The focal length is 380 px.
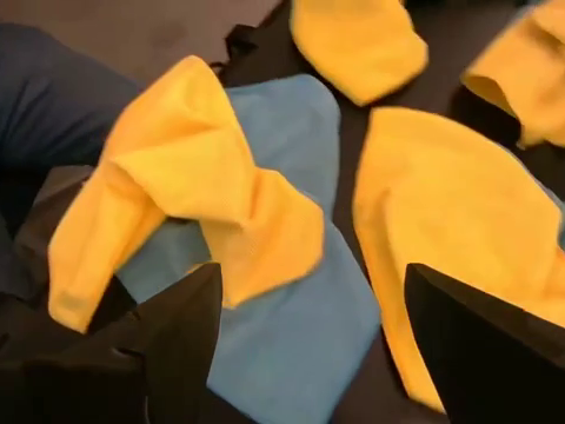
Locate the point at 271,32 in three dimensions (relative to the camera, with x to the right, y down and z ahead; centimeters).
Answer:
(-1.3, -21.4, 45.5)

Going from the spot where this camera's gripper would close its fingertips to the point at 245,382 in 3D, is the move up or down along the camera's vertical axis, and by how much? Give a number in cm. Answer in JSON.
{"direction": "down", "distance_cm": 11.3}

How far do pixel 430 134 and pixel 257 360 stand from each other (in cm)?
26.0

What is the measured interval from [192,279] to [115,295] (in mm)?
263

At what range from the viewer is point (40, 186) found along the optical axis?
2.189 ft

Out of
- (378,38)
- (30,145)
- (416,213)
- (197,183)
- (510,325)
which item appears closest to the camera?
(510,325)

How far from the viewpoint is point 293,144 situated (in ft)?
1.257

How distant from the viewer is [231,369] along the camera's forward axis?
0.966ft

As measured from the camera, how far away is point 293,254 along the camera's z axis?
29.5 cm

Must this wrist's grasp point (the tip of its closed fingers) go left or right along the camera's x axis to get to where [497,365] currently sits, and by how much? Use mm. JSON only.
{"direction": "right", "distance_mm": 29}

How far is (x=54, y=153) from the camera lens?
658 millimetres

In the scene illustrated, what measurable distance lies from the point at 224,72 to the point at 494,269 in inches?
13.20

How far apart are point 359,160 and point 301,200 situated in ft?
0.373

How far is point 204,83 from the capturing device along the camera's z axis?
32.2 cm

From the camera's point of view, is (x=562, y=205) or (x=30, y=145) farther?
(x=30, y=145)

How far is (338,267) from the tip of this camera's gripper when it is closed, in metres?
0.216

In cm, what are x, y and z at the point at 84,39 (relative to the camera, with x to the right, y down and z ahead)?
(-80.2, -69.7, 152.3)

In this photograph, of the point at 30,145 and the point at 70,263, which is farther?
the point at 30,145

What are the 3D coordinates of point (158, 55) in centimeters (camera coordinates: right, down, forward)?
(-49.0, -61.6, 149.5)

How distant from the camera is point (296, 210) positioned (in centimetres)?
29.6

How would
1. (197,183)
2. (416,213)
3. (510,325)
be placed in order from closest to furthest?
(510,325)
(197,183)
(416,213)

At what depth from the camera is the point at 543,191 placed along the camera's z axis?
327 millimetres

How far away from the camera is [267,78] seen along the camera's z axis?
1.400 feet

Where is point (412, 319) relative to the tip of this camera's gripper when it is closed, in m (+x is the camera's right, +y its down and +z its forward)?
(0.025, 0.009, -0.009)

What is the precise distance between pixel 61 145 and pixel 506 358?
0.733 metres

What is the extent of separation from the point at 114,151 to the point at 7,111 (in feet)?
1.526
